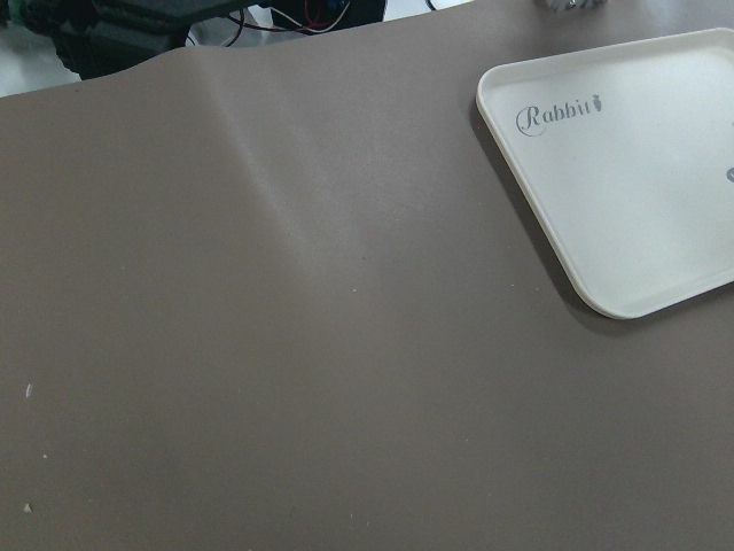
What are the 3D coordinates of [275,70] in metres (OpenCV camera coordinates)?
(-0.069, -0.157, 0.403)

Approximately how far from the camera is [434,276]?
35.6 centimetres

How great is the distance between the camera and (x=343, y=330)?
1.086 ft

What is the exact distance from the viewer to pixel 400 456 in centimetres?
30.7

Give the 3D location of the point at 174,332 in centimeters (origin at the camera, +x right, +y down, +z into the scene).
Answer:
(-11.3, 3.2, 31.3)

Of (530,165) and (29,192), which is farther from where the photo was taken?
(530,165)

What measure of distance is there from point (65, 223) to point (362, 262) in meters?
0.19

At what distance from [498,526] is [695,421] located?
0.505 feet

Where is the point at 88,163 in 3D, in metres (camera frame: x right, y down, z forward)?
(-0.181, -0.075, 0.346)

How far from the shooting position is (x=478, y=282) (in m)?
0.36

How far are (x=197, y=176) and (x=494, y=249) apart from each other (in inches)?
8.20

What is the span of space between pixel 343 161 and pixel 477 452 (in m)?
0.21

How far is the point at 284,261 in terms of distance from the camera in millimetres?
343

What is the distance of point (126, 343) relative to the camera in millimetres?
306

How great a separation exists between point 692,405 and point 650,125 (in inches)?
9.12

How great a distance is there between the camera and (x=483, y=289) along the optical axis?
0.36 m

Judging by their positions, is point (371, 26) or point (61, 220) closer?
point (61, 220)

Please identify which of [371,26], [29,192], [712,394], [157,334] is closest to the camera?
[157,334]

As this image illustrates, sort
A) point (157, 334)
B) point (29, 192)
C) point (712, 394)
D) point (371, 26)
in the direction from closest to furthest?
point (157, 334) → point (29, 192) → point (712, 394) → point (371, 26)

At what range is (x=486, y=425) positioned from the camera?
1.058 feet

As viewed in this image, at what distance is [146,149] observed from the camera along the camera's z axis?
1.172 ft

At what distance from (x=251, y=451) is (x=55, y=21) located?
0.37 metres

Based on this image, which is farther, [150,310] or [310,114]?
[310,114]
